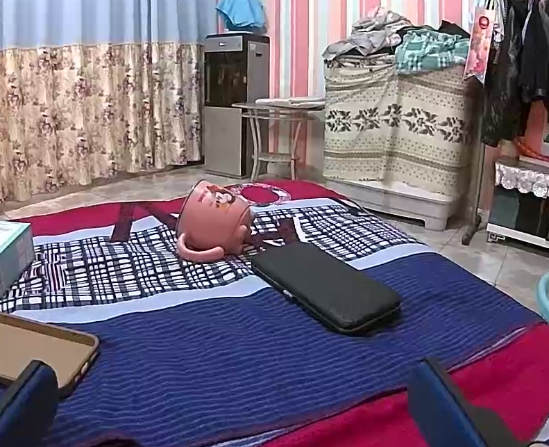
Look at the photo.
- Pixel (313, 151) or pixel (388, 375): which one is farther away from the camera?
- Pixel (313, 151)
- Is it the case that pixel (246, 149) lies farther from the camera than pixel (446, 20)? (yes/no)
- Yes
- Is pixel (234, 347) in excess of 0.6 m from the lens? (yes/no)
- No
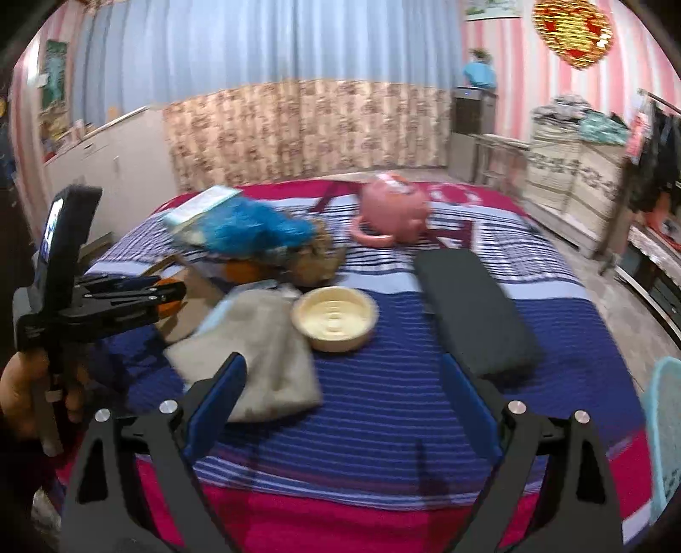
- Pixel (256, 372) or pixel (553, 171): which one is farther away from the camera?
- Pixel (553, 171)
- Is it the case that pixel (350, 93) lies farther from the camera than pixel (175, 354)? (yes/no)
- Yes
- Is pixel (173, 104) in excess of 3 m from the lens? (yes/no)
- No
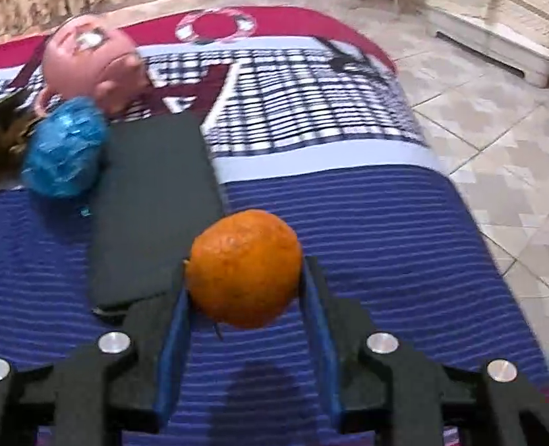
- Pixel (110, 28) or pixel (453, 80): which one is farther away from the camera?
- Pixel (453, 80)
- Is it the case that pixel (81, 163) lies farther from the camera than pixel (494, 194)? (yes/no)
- No
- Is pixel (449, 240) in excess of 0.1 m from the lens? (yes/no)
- Yes
